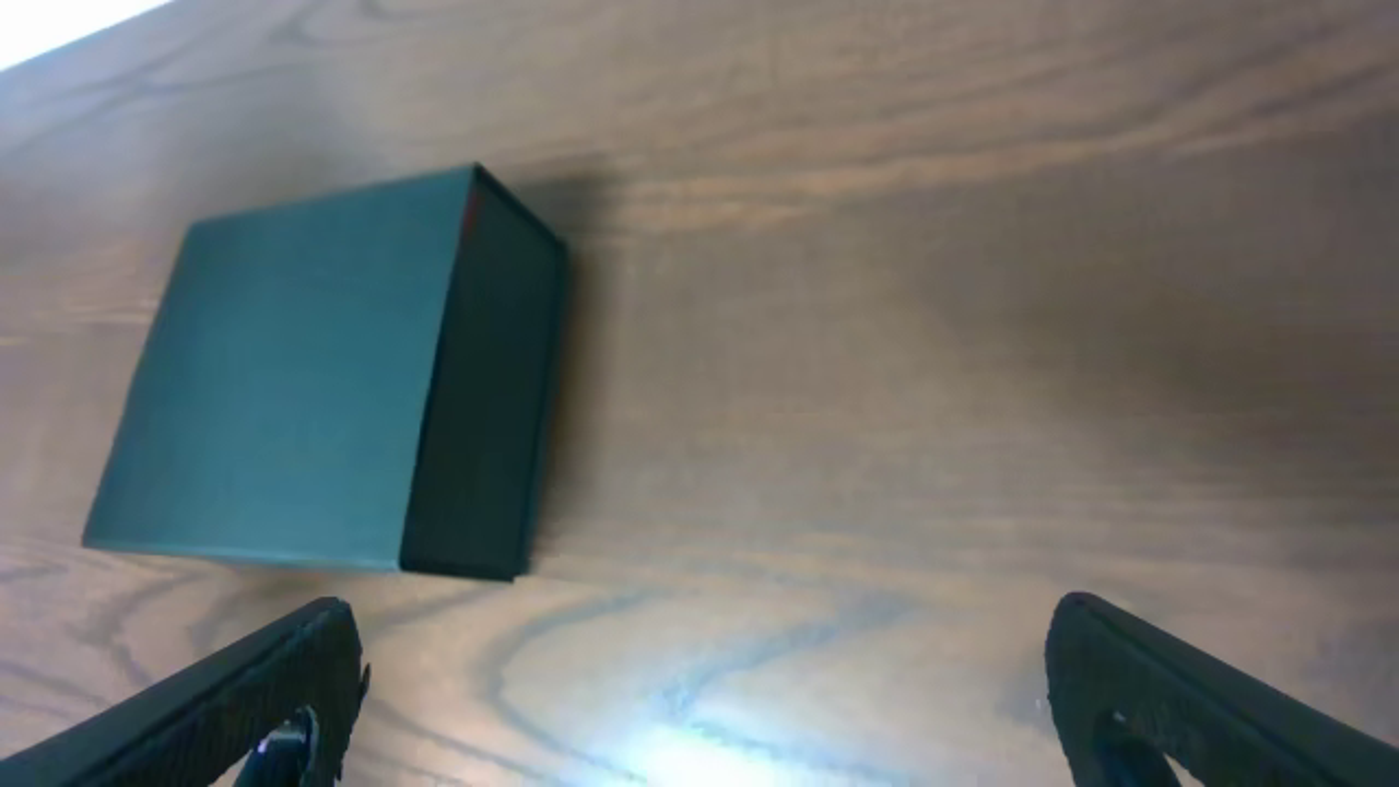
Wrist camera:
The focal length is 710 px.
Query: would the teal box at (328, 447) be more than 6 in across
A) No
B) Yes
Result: B) Yes
